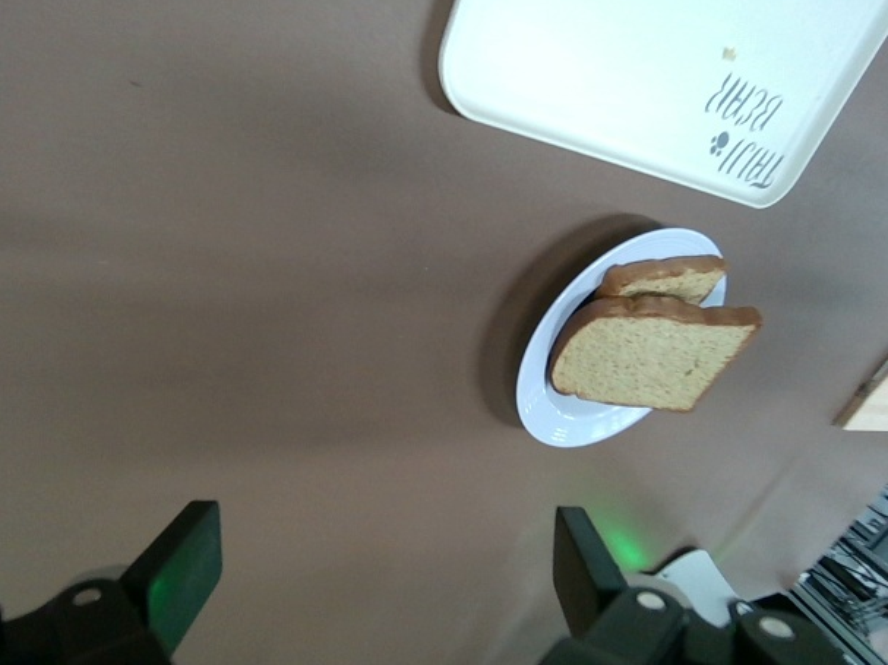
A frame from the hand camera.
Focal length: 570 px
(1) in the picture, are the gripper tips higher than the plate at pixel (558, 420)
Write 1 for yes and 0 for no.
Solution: 0
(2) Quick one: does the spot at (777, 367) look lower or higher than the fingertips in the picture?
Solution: higher
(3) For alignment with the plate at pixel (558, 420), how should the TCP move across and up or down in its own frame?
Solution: right by 0.128 metres and down by 0.055 metres
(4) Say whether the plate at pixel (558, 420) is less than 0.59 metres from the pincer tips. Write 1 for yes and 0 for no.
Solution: 1
